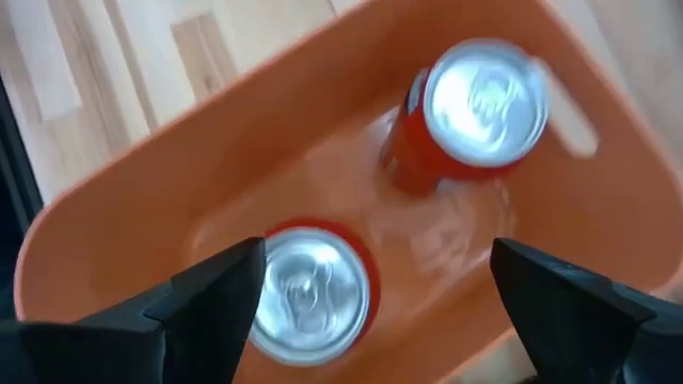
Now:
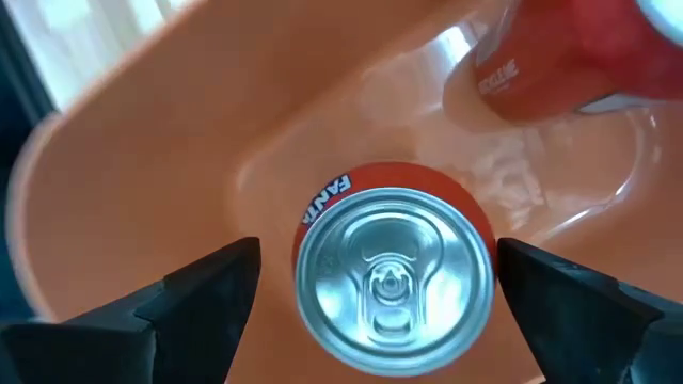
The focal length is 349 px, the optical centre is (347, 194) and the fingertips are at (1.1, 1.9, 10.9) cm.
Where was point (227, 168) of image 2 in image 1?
[187, 227]
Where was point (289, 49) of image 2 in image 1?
[245, 139]
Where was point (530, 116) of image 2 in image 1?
[420, 191]
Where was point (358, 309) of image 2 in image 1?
[284, 318]
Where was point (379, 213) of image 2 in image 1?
[299, 249]
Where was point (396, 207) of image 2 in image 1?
[310, 244]
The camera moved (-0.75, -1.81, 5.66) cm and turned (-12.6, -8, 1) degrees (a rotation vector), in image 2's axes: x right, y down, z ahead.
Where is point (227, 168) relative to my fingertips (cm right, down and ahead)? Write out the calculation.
Same point in image 1: (187, 227)
Lens distortion: small, but the parallax is too slight for a reliable depth
Estimated depth ≈ 21.6 cm
Right of the camera = (x - centre x) × depth / focal length = (227 - 347) × 21.6 / 349 = -7.4 cm
Down from the camera = (y - centre y) × depth / focal length = (168 - 194) × 21.6 / 349 = -1.6 cm
From the fingertips = (right, down, depth) - fingertips = (-7.4, -1.6, 21.6) - (1.1, 1.9, 10.9) = (-8.5, -3.5, 10.7) cm
Is that point where the fingertips would close? no
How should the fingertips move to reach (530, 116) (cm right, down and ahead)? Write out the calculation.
Same point in image 1: (420, 191)
Lens distortion: small
With the camera's turn undone = (420, 191) rotated by (12.6, 8, -1) degrees = (475, 109)
Disparity in x = 475 - 530 = -55 px
Pixels from centre = 475 - 347 = 128 px
Depth = (focal length × move right - pixels from centre × move ahead) / disparity = (349 × (-0.75) - 128 × 5.66) / (-55) = (-261.75 - 724.48) / (-55) = -986.23 / (-55) = 17.9 cm
Right of the camera = (x - centre x) × depth / focal length = (530 - 347) × 17.9 / 349 = 9.4 cm
Down from the camera = (y - centre y) × depth / focal length = (116 - 194) × 17.9 / 349 = -4.0 cm
From the fingertips = (right, down, depth) - fingertips = (9.4, -4.0, 17.9) - (1.1, 1.9, 10.9) = (8.3, -5.9, 7.0) cm
Is that point where the fingertips would close? no
